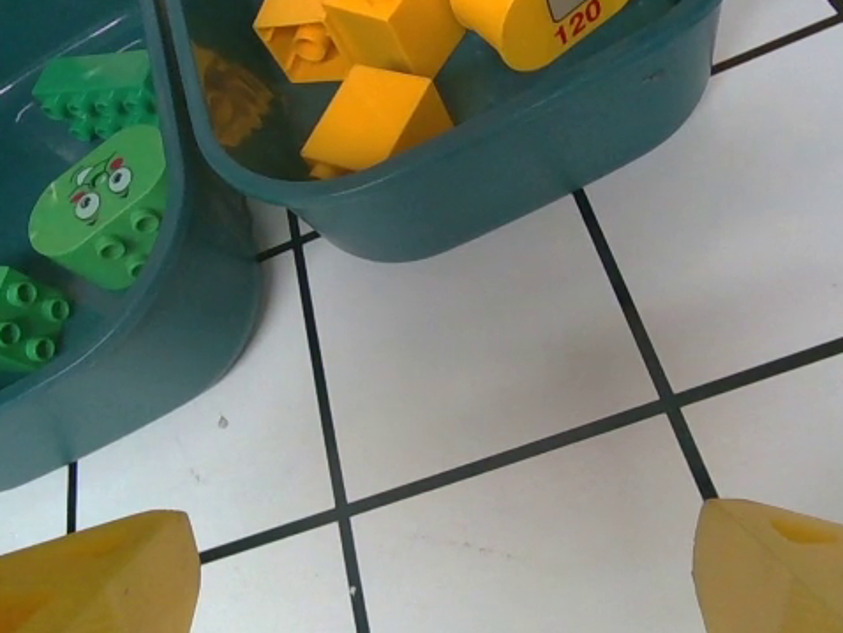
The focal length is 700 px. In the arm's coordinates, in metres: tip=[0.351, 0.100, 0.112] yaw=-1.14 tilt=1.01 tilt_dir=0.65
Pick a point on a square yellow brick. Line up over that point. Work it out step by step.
Square yellow brick: pixel (385, 111)
Spot straight below the gripper: (575, 606)
Offset right in the image ≈ -0.036 m
Offset up in the image ≈ 0.143 m
Image right, in the arm's axes = (cos(yaw), sin(yaw)) = (cos(-1.14), sin(-1.14)) = (0.418, -0.909)
Image up, in the arm's axes = (-sin(yaw), cos(yaw)) = (0.909, 0.418)
Move = offset right * image right + offset up * image up = -0.036 * (0.418, -0.909) + 0.143 * (0.909, 0.418) = (0.115, 0.092) m
New position = tip + move = (0.351, 0.100) + (0.115, 0.092) = (0.466, 0.192) m
Distance to move = sqrt(0.115^2 + 0.092^2) = 0.147 m
Lined up to begin with (within 0.02 m)? 0.147 >= 0.02, so no
